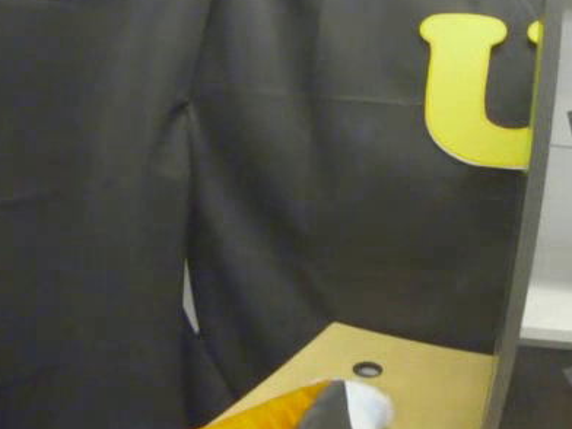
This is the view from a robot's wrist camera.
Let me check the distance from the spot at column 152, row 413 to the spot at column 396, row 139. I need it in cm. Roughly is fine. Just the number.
94
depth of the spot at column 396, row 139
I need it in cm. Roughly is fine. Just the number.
86
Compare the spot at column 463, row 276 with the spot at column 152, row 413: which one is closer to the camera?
spot at column 463, row 276
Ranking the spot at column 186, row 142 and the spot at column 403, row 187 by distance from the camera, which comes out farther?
spot at column 186, row 142
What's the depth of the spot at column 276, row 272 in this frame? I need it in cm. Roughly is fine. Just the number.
108
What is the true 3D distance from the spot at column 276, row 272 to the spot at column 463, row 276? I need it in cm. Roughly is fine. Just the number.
42
